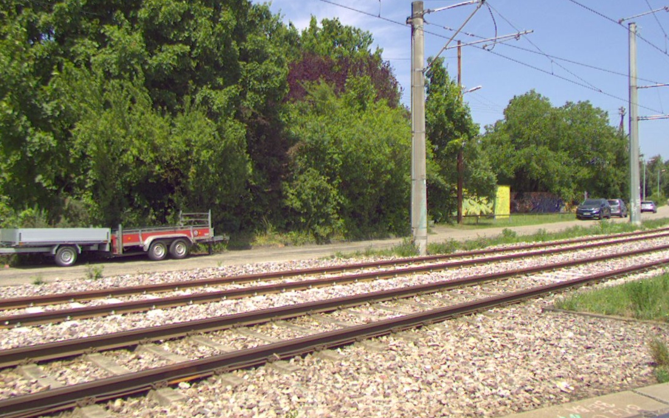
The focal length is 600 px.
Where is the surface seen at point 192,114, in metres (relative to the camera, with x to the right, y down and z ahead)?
(-4.42, -2.81, 18.35)

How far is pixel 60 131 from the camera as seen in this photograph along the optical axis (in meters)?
19.7

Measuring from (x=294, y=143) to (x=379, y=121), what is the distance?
4.02 metres

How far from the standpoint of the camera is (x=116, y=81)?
50.1 feet

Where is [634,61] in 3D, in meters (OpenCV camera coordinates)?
(16.41, -7.84, 34.68)

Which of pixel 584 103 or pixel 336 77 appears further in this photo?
pixel 584 103

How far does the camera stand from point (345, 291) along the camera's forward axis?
10825mm

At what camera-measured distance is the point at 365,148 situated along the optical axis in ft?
80.4

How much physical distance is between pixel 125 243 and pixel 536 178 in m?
66.3

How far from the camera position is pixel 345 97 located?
1073 inches

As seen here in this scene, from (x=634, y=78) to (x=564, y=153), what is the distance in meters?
32.5

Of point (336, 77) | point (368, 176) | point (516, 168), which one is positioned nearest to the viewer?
point (368, 176)

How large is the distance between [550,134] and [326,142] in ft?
170

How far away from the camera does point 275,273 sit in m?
12.6

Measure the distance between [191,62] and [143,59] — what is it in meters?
1.58

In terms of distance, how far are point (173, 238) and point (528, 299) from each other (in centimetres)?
1015

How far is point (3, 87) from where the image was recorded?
15.9 metres

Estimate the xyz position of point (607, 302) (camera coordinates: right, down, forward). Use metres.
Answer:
(3.65, 1.21, 8.55)

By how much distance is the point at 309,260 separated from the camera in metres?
15.3

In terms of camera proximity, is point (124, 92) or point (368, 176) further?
point (368, 176)

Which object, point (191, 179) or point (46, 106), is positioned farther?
point (191, 179)

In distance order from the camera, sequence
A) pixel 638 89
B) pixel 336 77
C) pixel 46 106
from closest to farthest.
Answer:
pixel 46 106 → pixel 336 77 → pixel 638 89

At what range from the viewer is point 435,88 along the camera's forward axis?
3560 cm
